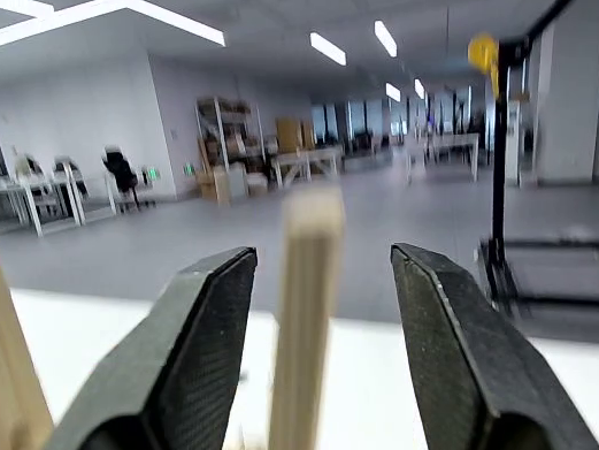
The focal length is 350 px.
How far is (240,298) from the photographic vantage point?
0.086m

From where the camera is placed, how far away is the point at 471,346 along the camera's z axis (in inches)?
2.18

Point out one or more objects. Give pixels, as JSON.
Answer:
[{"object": "short crossbar", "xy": [308, 325]}]

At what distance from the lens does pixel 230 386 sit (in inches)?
3.01

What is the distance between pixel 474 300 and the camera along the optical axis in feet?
0.206

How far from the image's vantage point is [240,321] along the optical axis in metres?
0.086

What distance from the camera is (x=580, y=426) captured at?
0.173 feet

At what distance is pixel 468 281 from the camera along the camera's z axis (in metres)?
0.071
